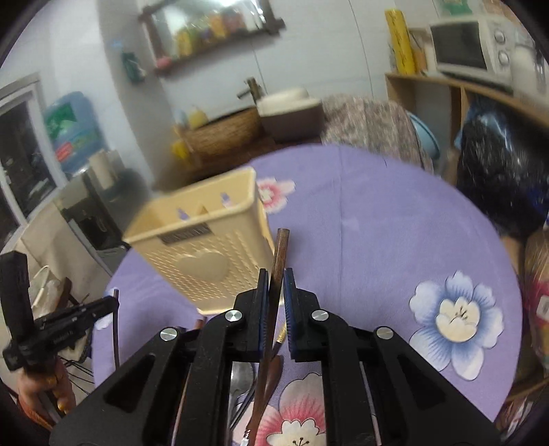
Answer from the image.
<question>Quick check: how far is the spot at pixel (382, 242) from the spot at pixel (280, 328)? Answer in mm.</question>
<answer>Somewhere around 185mm.</answer>
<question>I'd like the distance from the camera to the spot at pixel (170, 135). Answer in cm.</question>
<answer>Looks like 106.7cm.</answer>
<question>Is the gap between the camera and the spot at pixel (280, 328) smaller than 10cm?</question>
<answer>nope</answer>
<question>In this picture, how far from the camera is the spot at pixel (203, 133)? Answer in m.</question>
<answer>Roughly 0.754m.</answer>
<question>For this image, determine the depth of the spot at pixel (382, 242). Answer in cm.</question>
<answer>About 27.7cm from the camera.</answer>
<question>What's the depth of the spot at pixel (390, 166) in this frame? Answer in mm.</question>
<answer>I'd say 415mm.</answer>
